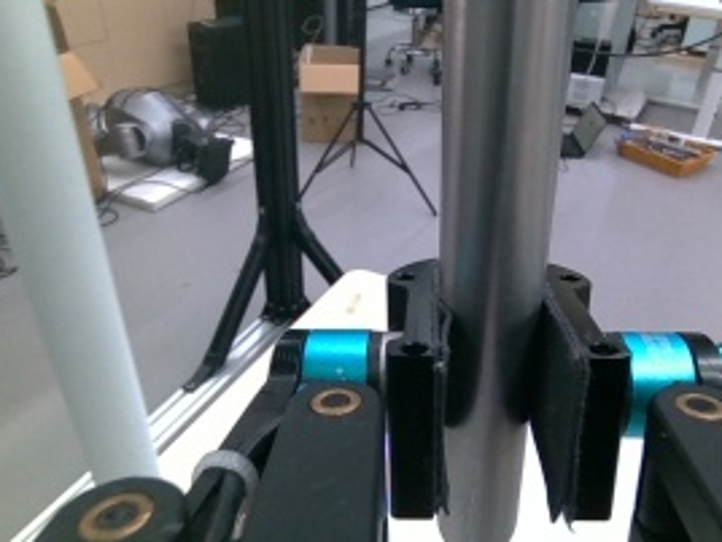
Camera-to-point at x=674, y=157 range?
1. 76 cm 2. 115 cm 3. 174 cm 4. 264 cm
4
Camera-to-point at x=467, y=284 range?
1. 9 cm 2. 14 cm 3. 22 cm
1
Camera-to-point at x=424, y=98 range?
1. 168 cm 2. 346 cm 3. 39 cm 4. 81 cm
2
Camera-to-point at x=680, y=376 range?
1. 8 cm 2. 15 cm
1
Camera-to-point at x=532, y=198 range?
1. 17 cm 2. 8 cm
2
Camera-to-point at x=655, y=537 range?
1. 11 cm 2. 7 cm 3. 16 cm 4. 5 cm
2
How far is the point at x=25, y=330 from me, looking through this camera?
1. 164 cm 2. 115 cm
1
How much distance lies between the point at x=424, y=98 and the point at x=532, y=198, point to point?
1. 354 cm 2. 543 cm
1
